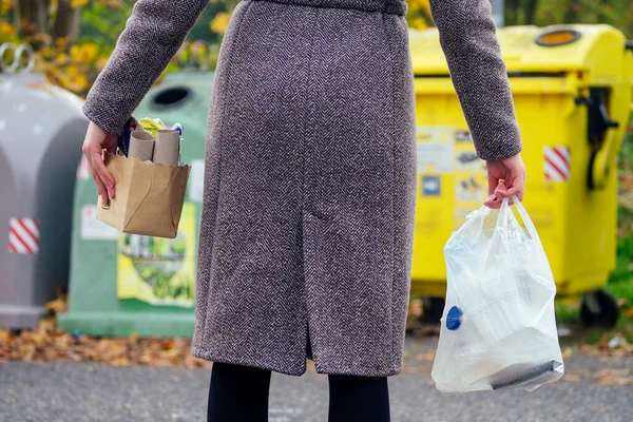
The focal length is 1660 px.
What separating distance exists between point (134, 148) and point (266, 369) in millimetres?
520

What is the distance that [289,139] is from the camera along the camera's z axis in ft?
10.4

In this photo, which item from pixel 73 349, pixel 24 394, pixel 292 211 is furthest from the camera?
pixel 73 349

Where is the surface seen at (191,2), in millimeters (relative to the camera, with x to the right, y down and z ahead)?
(-243, -405, 3224)

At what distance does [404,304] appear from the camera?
10.9 feet

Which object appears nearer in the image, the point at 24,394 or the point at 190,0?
the point at 190,0

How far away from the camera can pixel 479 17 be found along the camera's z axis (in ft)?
10.5

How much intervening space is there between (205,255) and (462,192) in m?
5.95

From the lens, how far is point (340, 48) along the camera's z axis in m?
3.20

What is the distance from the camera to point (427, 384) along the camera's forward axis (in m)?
7.80

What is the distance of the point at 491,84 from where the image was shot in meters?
3.25

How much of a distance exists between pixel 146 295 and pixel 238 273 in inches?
246

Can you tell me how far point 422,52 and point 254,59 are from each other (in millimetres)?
6346

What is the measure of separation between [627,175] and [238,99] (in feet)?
47.3

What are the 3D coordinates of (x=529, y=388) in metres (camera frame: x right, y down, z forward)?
(0.45, 0.38, 3.55)

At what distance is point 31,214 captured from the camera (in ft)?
31.7

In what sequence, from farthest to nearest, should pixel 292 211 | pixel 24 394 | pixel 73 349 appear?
pixel 73 349, pixel 24 394, pixel 292 211

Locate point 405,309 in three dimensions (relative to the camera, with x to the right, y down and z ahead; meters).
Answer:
(0.18, 0.20, 3.34)

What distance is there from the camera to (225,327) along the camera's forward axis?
3238 mm

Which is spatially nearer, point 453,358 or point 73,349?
point 453,358

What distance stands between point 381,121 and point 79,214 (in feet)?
21.5

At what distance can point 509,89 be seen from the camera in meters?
3.31

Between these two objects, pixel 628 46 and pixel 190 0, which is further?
pixel 628 46
